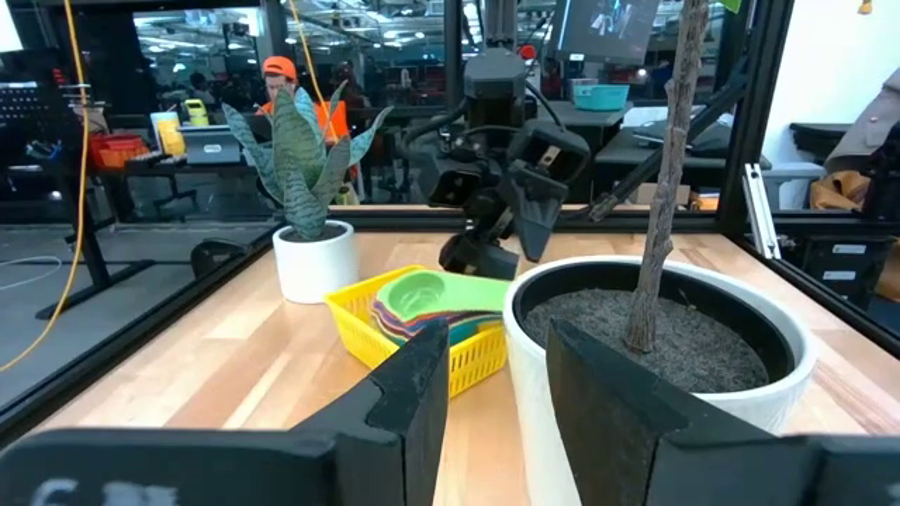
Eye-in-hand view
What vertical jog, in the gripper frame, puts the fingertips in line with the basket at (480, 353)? down by 14.1 cm
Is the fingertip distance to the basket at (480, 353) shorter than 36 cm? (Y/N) Y
